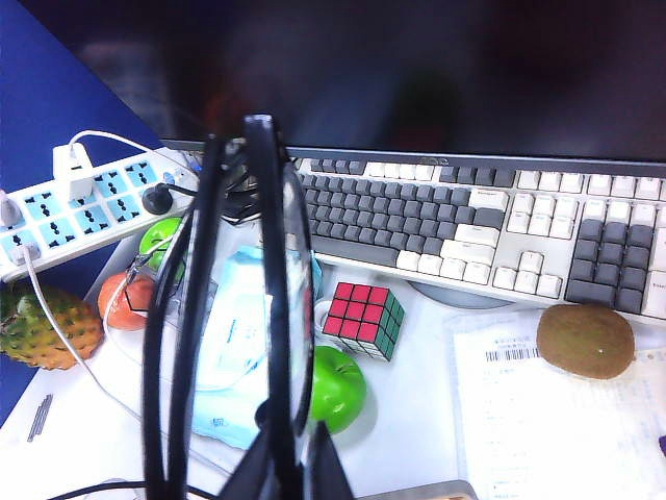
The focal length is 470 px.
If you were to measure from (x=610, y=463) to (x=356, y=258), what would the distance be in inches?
11.37

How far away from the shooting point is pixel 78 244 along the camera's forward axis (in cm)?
60.6

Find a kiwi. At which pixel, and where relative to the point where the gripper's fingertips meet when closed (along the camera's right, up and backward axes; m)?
(585, 342), offset (0.200, -0.035, -0.273)

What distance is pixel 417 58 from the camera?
27.1 centimetres

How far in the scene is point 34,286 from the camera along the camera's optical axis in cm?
54.2

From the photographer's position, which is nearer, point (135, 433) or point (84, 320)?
point (135, 433)

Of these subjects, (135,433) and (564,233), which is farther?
(135,433)

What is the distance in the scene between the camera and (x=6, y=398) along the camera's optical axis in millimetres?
655

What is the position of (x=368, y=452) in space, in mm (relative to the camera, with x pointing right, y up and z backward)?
(28, -193, -450)

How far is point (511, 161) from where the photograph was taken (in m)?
0.329

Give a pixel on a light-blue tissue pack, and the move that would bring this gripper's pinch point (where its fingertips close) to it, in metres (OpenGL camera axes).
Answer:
[235, 344], offset (-0.104, -0.068, -0.423)

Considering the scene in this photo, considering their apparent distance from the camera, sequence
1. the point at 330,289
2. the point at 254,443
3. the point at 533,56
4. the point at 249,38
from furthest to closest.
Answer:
the point at 330,289
the point at 249,38
the point at 533,56
the point at 254,443

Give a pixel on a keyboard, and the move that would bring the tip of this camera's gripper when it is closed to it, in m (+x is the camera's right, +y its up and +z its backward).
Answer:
[468, 229], offset (0.139, 0.056, -0.378)

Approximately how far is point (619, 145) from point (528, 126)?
5.2cm

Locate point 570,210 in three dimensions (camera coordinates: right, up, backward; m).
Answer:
(0.213, 0.035, -0.438)

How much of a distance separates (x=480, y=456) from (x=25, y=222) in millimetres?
574

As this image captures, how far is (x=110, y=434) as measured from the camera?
0.579 meters

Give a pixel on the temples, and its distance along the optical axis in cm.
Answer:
(138, 263), 57.5 cm

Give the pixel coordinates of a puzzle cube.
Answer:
(364, 321)

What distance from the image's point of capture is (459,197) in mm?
489

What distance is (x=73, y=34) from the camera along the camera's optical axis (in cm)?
38.8

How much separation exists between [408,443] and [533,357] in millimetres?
138
